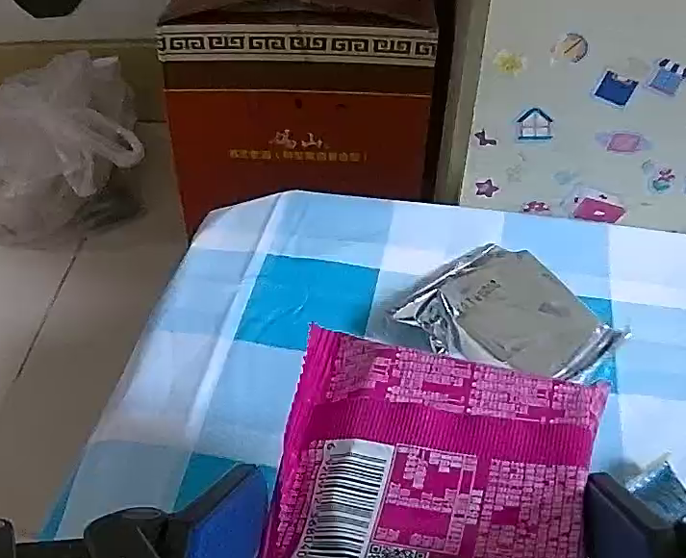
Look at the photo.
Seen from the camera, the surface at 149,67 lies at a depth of 0.851 meters.
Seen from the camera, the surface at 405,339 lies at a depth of 0.296 meters.
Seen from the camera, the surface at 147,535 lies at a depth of 0.098 meters.
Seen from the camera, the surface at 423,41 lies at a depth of 0.484 meters.
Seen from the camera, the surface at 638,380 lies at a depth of 0.279 meters.
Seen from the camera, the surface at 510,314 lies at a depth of 0.273 meters.
